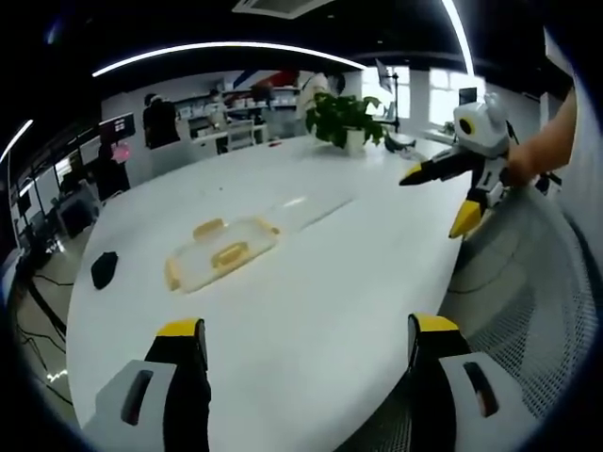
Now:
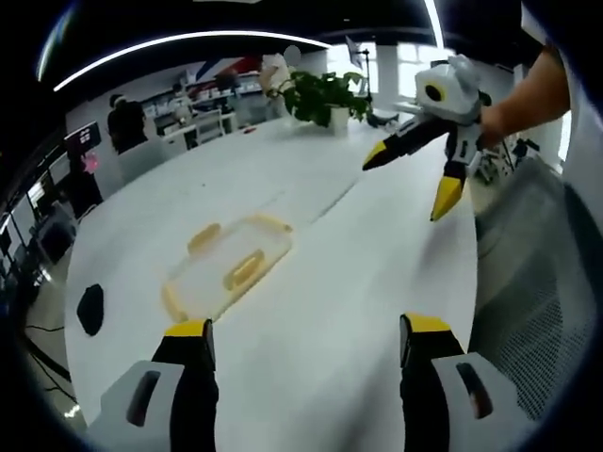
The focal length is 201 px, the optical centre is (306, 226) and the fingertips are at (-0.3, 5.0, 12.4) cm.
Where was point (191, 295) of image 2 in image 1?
[186, 269]
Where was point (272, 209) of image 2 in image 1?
[270, 214]
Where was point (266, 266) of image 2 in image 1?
[249, 256]
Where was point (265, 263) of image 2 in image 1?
[249, 253]
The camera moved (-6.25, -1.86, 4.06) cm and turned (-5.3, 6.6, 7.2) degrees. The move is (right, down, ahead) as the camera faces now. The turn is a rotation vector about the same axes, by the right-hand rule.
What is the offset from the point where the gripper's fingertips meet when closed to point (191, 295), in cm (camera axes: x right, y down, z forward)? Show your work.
In image 1: (186, 269)
Lens distortion: too large to triangulate
Depth by eye ≈ 21.0 cm
Right of the camera ≈ -14.5 cm
Down from the camera ≈ 8.7 cm
From the fingertips = (right, down, depth) − fingertips = (-14.5, 8.7, 21.0) − (-0.3, 5.0, 12.4) = (-14.2, 3.7, 8.6) cm
Is that point where the fingertips would close? no
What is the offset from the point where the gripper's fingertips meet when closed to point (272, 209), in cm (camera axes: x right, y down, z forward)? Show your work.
In image 1: (270, 214)
Lens distortion: small
Without the rotation = (270, 214) rotated by (5.3, -6.6, -7.2) degrees = (243, 201)
Parallax in x = 243 − 272 = -29 px
Pixels from centre = 243 − 306 = -63 px
Depth = (focal length × move right − pixels from centre × move ahead) / parallax = (201 × (-6.25) − (-63) × 4.06) / (-29) = (-1256.25 − (-255.78)) / (-29) = -1000.47 / (-29) = 34.5 cm
Right of the camera = (x − centre x) × depth / focal length = (272 − 306) × 34.5 / 201 = -5.8 cm
Down from the camera = (y − centre y) × depth / focal length = (209 − 226) × 34.5 / 201 = -2.9 cm
From the fingertips = (right, down, depth) − fingertips = (-5.8, -2.9, 34.5) − (-0.3, 5.0, 12.4) = (-5.5, -7.9, 22.1) cm
Is that point where the fingertips would close? no
